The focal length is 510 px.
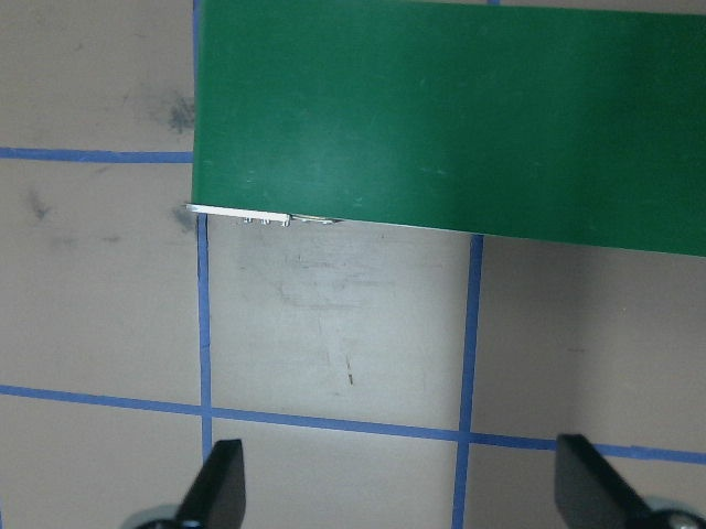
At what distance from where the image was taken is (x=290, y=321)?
45.9 cm

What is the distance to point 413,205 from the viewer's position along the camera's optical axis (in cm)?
35.7

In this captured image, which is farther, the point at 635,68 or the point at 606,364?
the point at 606,364

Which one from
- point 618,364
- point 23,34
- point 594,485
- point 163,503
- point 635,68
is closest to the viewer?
point 594,485

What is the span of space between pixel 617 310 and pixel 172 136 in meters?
0.405

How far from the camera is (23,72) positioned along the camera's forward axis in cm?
46.3

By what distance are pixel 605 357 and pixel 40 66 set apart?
0.556 meters

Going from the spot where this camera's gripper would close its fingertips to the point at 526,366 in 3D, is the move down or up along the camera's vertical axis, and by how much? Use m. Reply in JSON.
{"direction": "down", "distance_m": 0.029}

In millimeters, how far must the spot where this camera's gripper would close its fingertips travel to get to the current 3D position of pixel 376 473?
336

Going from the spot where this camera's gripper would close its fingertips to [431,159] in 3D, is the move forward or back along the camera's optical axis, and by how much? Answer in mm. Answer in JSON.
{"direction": "forward", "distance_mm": 192}

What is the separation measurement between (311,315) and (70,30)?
1.089 feet

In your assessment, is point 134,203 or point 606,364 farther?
point 134,203

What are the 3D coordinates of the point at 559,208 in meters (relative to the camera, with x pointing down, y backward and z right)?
(-0.037, -0.346, 0.137)

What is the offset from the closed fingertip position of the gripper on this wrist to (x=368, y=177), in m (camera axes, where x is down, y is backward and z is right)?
(-0.119, -0.199, -0.004)

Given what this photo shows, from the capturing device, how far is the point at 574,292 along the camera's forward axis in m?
0.417

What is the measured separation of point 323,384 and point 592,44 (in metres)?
0.339

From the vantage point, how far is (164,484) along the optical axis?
1.655 ft

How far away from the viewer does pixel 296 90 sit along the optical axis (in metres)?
0.360

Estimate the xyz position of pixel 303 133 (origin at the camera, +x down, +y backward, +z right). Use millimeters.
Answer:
(-92, -363, -38)

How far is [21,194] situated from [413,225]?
38.0cm

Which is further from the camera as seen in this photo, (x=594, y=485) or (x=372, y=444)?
(x=372, y=444)

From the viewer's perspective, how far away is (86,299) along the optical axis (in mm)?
487

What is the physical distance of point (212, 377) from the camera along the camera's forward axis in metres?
0.479

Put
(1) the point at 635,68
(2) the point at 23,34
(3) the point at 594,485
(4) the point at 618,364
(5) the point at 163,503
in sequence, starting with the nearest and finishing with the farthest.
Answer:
(3) the point at 594,485, (1) the point at 635,68, (4) the point at 618,364, (2) the point at 23,34, (5) the point at 163,503

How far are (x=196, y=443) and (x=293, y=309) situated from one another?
0.169 meters

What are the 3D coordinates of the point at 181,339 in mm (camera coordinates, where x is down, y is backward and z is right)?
(72, -478, -165)

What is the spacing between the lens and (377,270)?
0.439m
